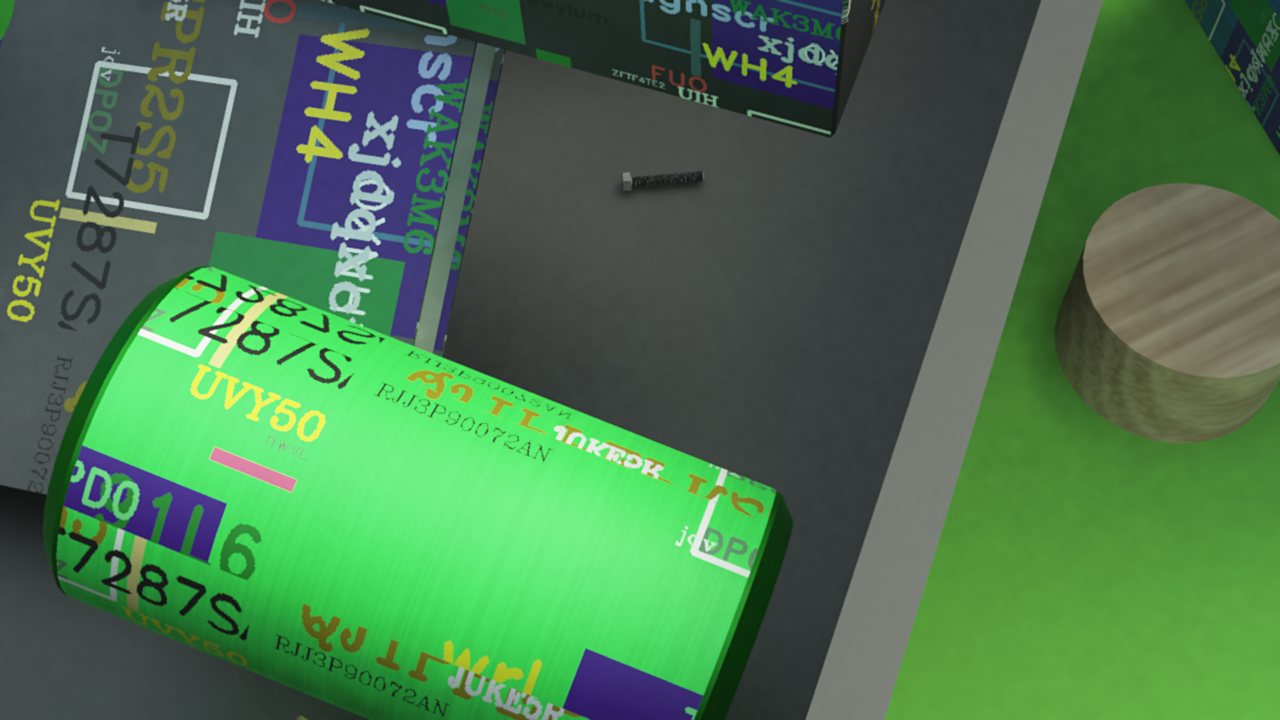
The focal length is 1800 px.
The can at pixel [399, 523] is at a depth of 30 centimeters.
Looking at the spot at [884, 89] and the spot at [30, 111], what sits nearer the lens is the spot at [30, 111].
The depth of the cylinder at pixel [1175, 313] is 42 centimeters.
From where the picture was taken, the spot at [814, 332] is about 45 centimeters away.
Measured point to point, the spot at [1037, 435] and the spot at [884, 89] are 11 centimeters apart.
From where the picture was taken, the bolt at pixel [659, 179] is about 47 centimeters away.
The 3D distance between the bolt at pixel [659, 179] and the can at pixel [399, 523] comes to 19 centimeters.
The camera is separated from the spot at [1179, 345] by 42 centimeters.
